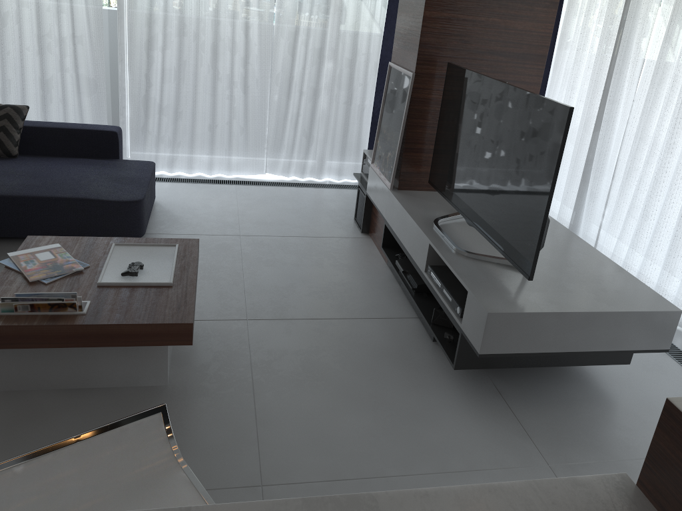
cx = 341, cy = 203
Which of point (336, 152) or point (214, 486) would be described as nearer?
point (214, 486)

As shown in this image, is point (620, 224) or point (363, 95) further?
point (363, 95)

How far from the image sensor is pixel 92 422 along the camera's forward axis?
2.18 metres

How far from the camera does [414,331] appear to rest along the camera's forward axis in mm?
3015

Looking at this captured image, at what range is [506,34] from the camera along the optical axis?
335 centimetres

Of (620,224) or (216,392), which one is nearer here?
(216,392)

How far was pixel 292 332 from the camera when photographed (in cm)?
289

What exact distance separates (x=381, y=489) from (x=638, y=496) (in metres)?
1.10

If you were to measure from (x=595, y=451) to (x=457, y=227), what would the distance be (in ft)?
3.93

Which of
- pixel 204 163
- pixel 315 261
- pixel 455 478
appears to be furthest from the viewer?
pixel 204 163

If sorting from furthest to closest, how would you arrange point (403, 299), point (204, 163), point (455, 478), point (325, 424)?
point (204, 163), point (403, 299), point (325, 424), point (455, 478)

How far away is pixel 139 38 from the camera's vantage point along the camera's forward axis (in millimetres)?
4576

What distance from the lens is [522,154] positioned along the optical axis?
2434 mm

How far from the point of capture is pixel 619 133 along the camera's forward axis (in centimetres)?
386

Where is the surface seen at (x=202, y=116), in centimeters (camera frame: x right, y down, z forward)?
(-115, -72, 488)

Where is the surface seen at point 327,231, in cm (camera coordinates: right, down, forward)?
(-10, 20, 415)

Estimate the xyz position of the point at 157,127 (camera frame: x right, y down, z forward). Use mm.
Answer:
(-1497, -618, 4800)

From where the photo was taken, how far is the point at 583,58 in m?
4.28

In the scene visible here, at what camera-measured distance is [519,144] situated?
246 cm

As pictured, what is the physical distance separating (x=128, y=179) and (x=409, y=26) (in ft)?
6.64

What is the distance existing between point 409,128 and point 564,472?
1.95 meters

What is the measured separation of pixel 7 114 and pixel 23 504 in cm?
349

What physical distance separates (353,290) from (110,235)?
151 centimetres
